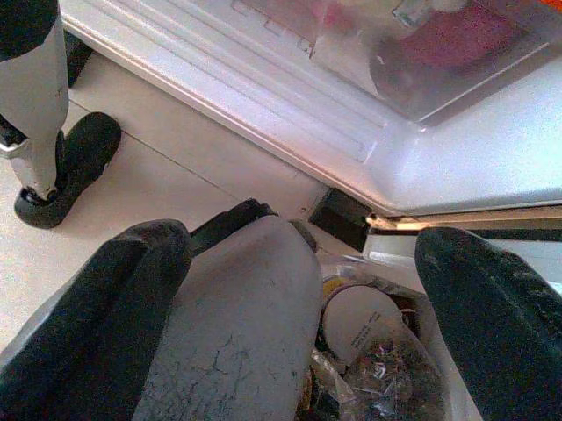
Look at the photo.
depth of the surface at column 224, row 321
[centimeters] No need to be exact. Its depth is about 11 cm.
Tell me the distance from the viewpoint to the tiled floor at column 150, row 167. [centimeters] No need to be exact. 58 cm.
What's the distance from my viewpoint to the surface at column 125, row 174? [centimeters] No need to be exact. It's roughly 58 cm from the lens.
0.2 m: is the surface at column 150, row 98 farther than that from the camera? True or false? True.
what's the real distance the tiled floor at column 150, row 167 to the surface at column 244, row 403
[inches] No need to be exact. Estimated: 21 in.
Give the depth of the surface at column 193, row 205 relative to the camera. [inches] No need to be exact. Roughly 23 in from the viewpoint.
